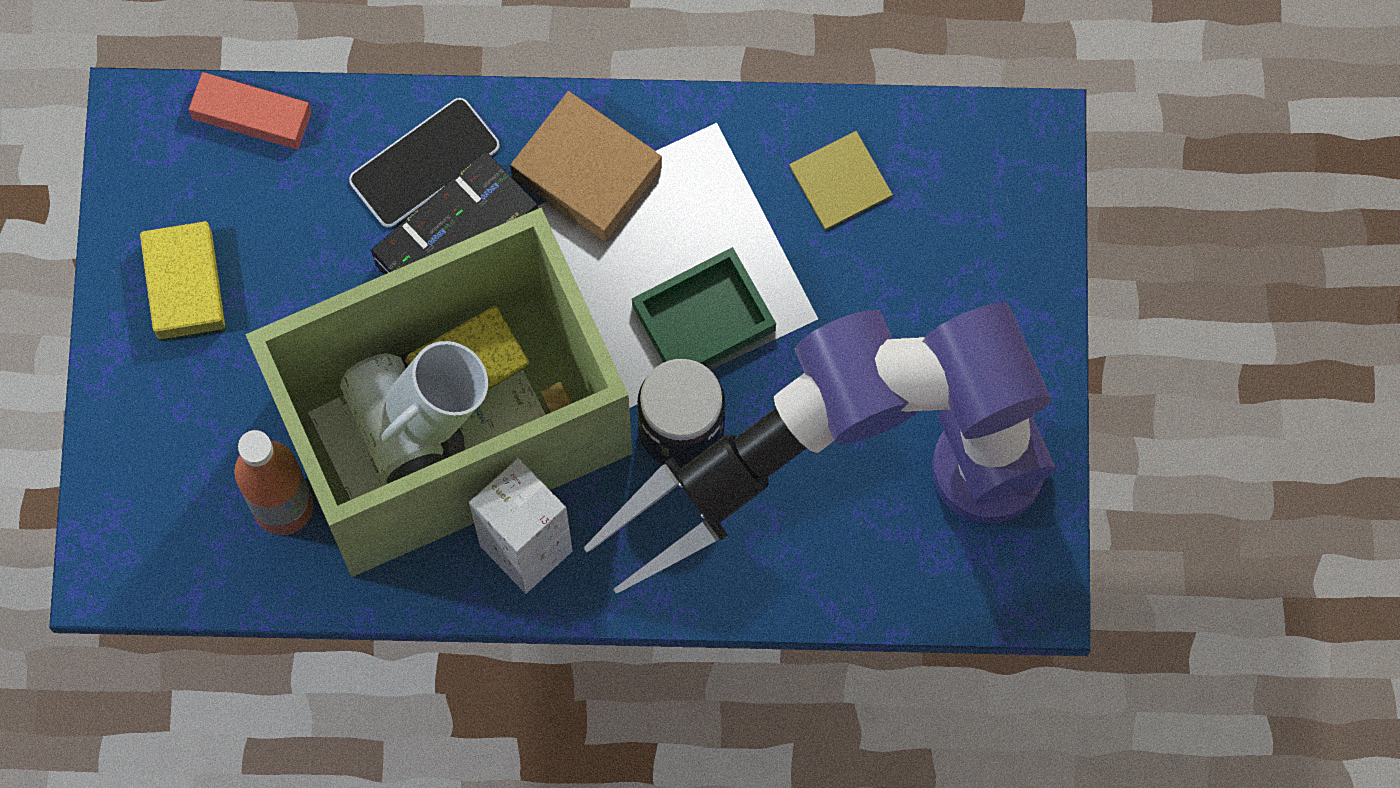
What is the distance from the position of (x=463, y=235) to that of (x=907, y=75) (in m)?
1.230

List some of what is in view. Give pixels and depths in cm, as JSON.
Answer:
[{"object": "sponge", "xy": [182, 281], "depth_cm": 344.2}, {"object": "tray", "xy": [705, 311], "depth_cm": 347.1}]

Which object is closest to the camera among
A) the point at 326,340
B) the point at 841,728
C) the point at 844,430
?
the point at 844,430

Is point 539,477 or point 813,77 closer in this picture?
point 539,477

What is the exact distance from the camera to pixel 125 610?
11.129ft

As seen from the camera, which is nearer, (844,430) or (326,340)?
(844,430)

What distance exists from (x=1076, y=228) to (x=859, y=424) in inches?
21.75

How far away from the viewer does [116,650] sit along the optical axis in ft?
14.192

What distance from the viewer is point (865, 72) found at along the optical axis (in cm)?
453.1

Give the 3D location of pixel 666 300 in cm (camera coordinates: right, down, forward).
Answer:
(-3.3, -9.3, 347.4)

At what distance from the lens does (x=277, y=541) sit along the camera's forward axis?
341.1 cm

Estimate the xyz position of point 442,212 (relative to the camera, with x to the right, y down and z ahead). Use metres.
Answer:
(-0.254, -0.179, 3.444)

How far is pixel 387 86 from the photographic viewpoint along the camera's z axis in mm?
3537

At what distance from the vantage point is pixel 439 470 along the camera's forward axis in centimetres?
320.3

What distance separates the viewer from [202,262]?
344.7 cm

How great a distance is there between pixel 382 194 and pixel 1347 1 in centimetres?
160.8

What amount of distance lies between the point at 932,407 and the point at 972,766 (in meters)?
1.335

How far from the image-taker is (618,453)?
3409mm
